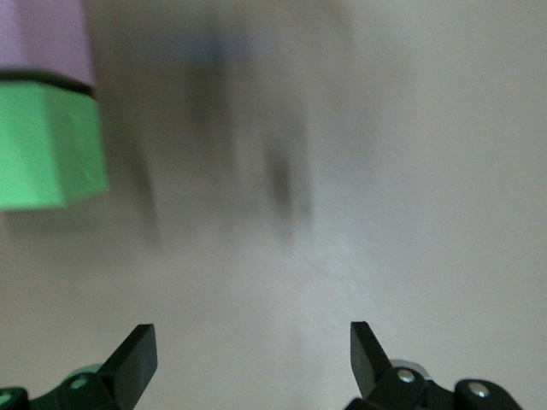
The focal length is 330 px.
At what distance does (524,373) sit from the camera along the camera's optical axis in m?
0.266

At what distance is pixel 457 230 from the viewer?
240 mm

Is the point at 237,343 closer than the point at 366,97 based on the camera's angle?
No

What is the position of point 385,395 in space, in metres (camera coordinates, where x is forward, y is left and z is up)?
(0.093, -0.031, -0.054)

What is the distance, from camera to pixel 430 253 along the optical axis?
0.796ft

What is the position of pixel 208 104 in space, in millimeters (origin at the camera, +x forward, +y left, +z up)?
(214, 44, 66)

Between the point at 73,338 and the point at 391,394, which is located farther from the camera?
the point at 73,338

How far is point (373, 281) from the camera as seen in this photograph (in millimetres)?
245

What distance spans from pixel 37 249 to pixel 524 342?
0.374 metres

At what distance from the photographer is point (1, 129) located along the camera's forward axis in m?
0.153

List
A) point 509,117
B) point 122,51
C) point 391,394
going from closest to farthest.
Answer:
point 391,394, point 122,51, point 509,117

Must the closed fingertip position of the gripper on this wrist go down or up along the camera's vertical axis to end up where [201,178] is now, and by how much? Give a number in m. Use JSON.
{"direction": "up", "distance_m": 0.079}

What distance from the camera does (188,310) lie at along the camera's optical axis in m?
0.242

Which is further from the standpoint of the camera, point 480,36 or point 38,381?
point 38,381

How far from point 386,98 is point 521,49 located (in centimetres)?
9.6

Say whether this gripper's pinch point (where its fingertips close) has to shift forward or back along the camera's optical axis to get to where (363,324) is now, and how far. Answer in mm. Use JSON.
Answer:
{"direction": "back", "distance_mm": 21}

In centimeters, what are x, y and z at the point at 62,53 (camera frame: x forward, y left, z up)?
(18.7, 12.2, 8.8)

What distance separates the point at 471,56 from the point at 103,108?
24.4 centimetres

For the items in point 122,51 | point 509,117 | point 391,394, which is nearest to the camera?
point 391,394

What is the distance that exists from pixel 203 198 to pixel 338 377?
17.5 centimetres

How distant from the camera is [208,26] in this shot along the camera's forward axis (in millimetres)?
206

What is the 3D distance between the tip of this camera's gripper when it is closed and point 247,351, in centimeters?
10.1

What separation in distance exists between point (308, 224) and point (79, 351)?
0.638 ft

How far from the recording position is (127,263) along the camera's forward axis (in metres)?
0.233

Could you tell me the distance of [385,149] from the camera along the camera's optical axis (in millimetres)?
226

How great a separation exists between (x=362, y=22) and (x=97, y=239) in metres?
0.230

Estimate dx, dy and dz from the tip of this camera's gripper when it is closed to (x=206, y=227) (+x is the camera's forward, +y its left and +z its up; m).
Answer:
(0.067, 0.037, 0.045)
